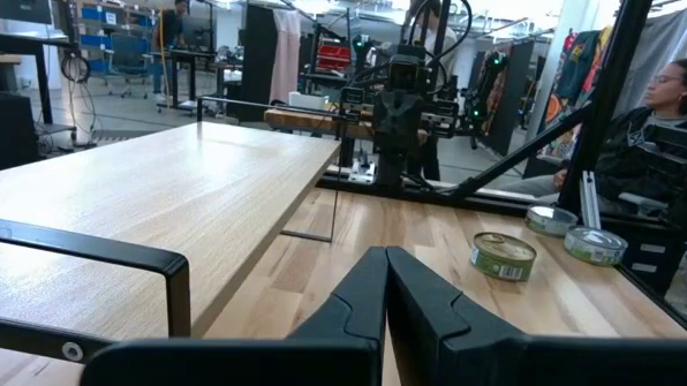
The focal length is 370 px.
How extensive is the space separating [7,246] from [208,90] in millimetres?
5292

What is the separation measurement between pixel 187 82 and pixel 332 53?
2.471 meters

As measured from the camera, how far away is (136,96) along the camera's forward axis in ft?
16.700

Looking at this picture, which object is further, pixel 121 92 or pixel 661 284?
pixel 121 92

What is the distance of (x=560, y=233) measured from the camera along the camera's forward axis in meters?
0.656

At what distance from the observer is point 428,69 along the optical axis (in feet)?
2.000

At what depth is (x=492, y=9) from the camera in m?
4.506

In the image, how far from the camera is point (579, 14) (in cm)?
435.7

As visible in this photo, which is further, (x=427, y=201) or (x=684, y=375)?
(x=427, y=201)

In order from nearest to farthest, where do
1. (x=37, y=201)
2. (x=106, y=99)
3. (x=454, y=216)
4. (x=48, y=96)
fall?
1. (x=37, y=201)
2. (x=454, y=216)
3. (x=48, y=96)
4. (x=106, y=99)

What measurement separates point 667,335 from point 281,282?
0.446 metres

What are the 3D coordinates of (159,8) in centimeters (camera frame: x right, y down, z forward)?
(-217.1, -217.9, 448.1)

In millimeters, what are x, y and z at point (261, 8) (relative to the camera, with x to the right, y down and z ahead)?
(-888, -1993, 4081)

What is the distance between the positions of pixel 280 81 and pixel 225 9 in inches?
52.01

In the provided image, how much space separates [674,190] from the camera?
0.739 meters

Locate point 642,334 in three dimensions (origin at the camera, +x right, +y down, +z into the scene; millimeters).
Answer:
(340, 161, 406)

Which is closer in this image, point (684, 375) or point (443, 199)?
point (684, 375)

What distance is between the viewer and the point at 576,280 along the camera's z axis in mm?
513

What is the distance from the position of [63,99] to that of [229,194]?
4838 mm

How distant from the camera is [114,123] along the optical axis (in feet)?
13.926

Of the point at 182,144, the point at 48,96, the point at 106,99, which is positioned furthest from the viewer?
the point at 106,99

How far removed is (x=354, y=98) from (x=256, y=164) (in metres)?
0.279

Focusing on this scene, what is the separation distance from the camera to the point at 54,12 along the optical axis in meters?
3.665
